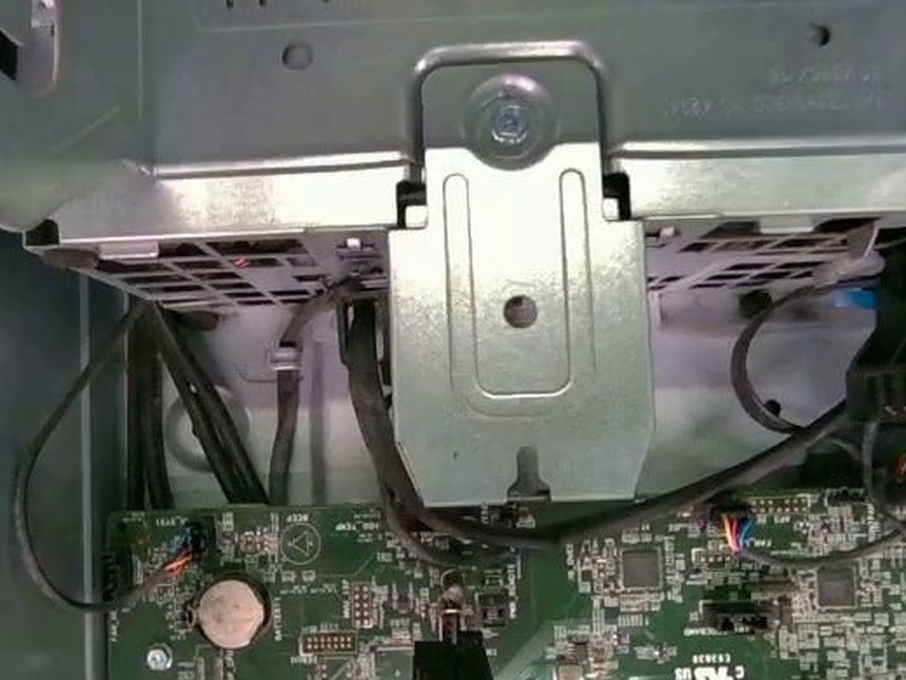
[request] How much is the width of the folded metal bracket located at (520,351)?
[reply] 47 mm
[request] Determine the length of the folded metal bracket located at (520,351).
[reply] 82 mm
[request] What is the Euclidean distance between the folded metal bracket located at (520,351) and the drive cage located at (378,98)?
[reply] 55 mm
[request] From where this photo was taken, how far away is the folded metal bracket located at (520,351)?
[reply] 129 mm
